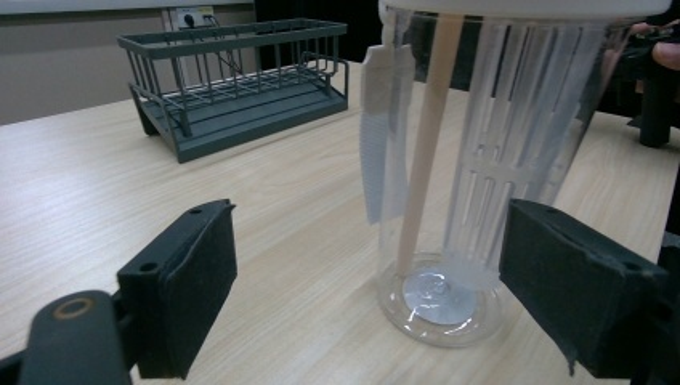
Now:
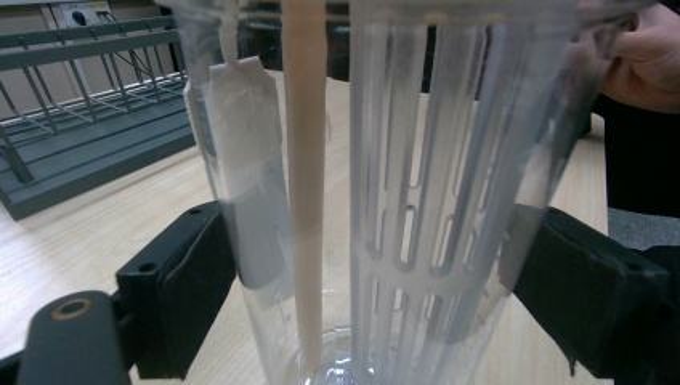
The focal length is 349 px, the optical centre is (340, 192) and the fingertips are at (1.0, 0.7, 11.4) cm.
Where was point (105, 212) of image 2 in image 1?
[240, 164]
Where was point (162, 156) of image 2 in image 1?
[276, 130]
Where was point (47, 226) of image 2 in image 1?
[202, 169]
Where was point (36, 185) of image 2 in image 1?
[194, 139]
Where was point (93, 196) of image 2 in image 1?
[231, 152]
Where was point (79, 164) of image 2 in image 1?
[221, 128]
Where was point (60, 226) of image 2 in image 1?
[211, 170]
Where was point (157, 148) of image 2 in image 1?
[275, 123]
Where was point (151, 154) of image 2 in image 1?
[269, 128]
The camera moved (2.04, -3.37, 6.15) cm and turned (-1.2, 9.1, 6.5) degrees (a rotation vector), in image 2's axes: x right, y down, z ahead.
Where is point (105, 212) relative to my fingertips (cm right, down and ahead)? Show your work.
Match in image 1: (240, 164)
Lens distortion: small
With the camera's turn undone = (240, 164) rotated by (1.2, -9.1, -6.5) degrees = (173, 170)
Disparity in x = 173 - 105 = 68 px
Pixels from centre = 173 - 340 = -167 px
Depth = (focal length · move right - pixels from centre · move ahead) / disparity = (349 · 2.04 - (-167) · 6.15) / 68 = (711.96 - (-1027.05)) / 68 = 1739.01 / 68 = 25.6 cm
Right of the camera ≈ -17.4 cm
Down from the camera ≈ 1.5 cm
From the fingertips = (right, down, depth) - fingertips = (-17.4, 1.5, 25.6) - (1.0, 0.7, 11.4) = (-18.4, 0.8, 14.2) cm
If I closed now, would that point be between the fingertips? no
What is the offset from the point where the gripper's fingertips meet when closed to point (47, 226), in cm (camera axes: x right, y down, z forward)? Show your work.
Match in image 1: (202, 169)
Lens distortion: small
With the camera's turn undone = (202, 169) rotated by (1.2, -9.1, -6.5) degrees = (131, 180)
Disparity in x = 131 - 47 = 84 px
Pixels from centre = 131 - 340 = -209 px
Depth = (focal length · move right - pixels from centre · move ahead) / disparity = (349 · 2.04 - (-209) · 6.15) / 84 = (711.96 - (-1285.35)) / 84 = 1997.31 / 84 = 23.8 cm
Right of the camera ≈ -20.2 cm
Down from the camera ≈ 2.4 cm
From the fingertips = (right, down, depth) - fingertips = (-20.2, 2.4, 23.8) - (1.0, 0.7, 11.4) = (-21.2, 1.7, 12.4) cm
If I closed now, would that point be between the fingertips? no
